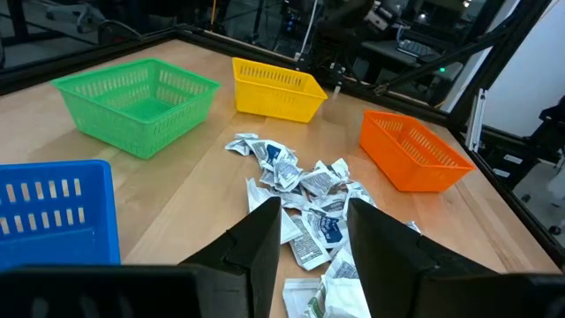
[INFO] the blue bin at [57, 208] left or right of hand: left
[INFO] TCP delta to the yellow bin at [279, 93]: 2.0 cm left / 0.8 cm up / 33.0 cm forward
[INFO] distance, fingertips to the white packet at [309, 251]: 15.4 cm
[INFO] forward gap from the jaw tips along the tool axis to the green bin at [138, 102]: 30.6 cm
